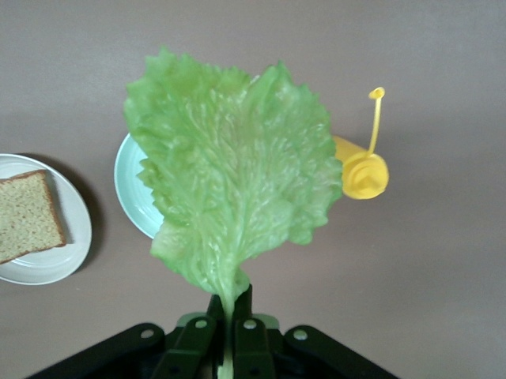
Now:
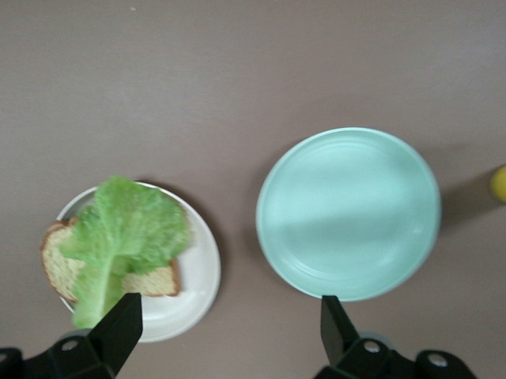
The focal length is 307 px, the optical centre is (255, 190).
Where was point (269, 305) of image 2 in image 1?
[143, 255]
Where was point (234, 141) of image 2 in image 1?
[97, 121]
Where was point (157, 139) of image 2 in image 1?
[33, 119]
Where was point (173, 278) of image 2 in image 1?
[59, 231]
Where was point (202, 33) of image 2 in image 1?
[59, 28]
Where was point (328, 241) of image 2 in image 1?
hidden
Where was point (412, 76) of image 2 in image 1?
[240, 66]
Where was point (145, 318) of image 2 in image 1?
[42, 267]
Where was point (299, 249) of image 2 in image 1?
hidden
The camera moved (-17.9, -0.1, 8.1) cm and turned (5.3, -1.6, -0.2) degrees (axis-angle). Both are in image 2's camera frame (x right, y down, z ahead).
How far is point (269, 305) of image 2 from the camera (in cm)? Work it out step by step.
Same point in image 1: (143, 255)
Lens distortion: small
Without the rotation = (143, 255) rotated by (-5.3, 1.6, 0.2) degrees = (150, 284)
Parallax in x = 150 - 269 = -119 px
Pixels from centre = 150 - 255 = -105 px
Depth = (focal length × move right - pixels from centre × move ahead) / parallax = (307 × (-17.9) - (-105) × 8.1) / (-119) = (-5495.3 - (-850.5)) / (-119) = -4644.8 / (-119) = 39.0 cm
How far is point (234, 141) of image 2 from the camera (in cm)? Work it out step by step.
Same point in image 1: (97, 121)
Lens distortion: small
Without the rotation = (97, 121) rotated by (-5.3, 1.6, 0.2) degrees = (110, 151)
Parallax in x = 110 - 234 = -124 px
Pixels from centre = 110 - 255 = -145 px
Depth = (focal length × move right - pixels from centre × move ahead) / parallax = (307 × (-17.9) - (-145) × 8.1) / (-124) = (-5495.3 - (-1174.5)) / (-124) = -4320.8 / (-124) = 34.8 cm
